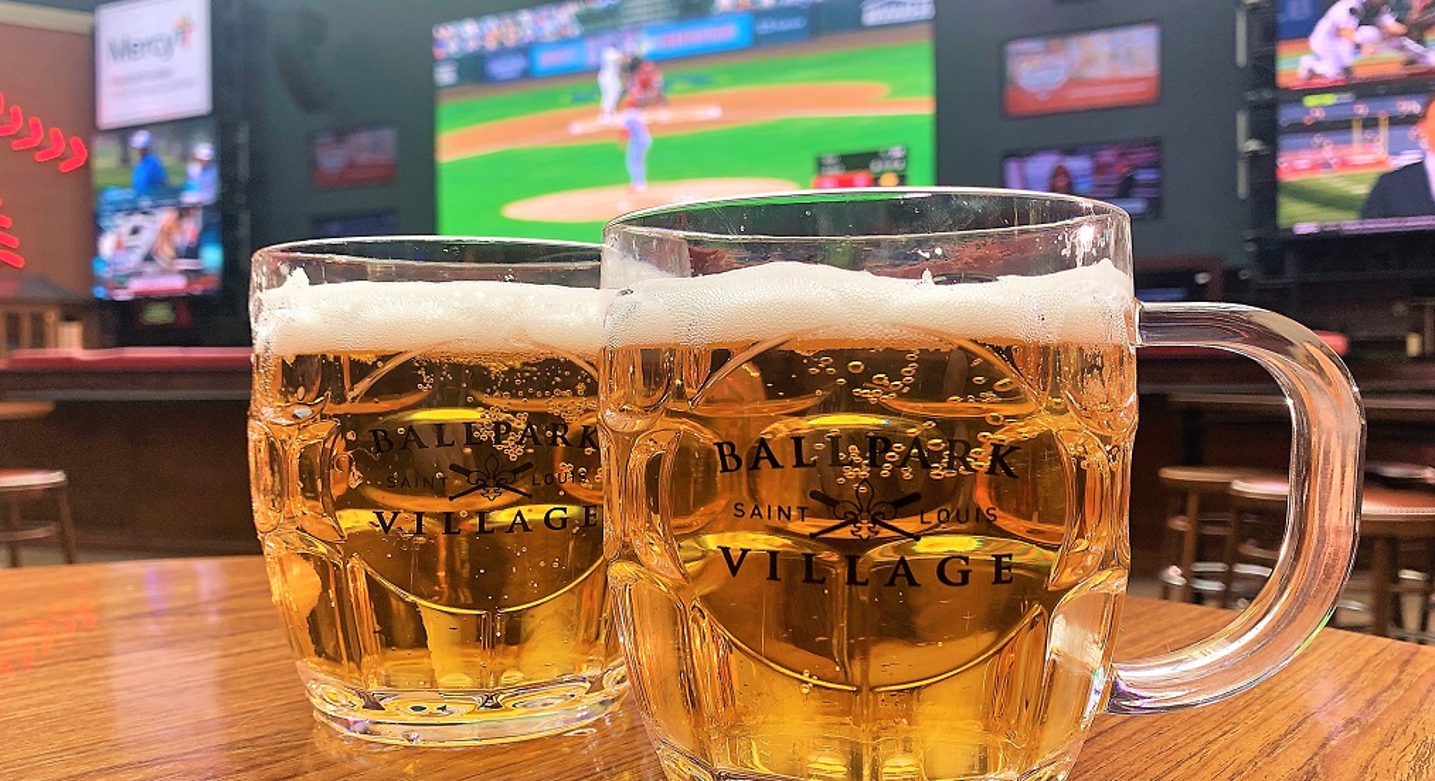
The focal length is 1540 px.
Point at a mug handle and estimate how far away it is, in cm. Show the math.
Pixel: (1305, 512)
Endpoints: (1235, 692), (1299, 325)
Size in the image = sqrt((1299 - 1235)^2 + (692 - 325)^2) = 373 px
Physical size ≈ 7.9 cm
Distance = focal length * physical size / size in the image = 1540 * 7.9 / 373 = 32.6 cm
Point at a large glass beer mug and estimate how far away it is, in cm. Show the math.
Pixel: (435, 484)
Endpoints: (401, 243), (473, 743)
Size in the image = sqrt((473 - 401)^2 + (743 - 243)^2) = 505 px
Physical size ≈ 11.0 cm
Distance = focal length * physical size / size in the image = 1540 * 11.0 / 505 = 33.5 cm
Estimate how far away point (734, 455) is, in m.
0.321
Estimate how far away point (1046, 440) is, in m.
0.320
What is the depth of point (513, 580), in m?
0.337
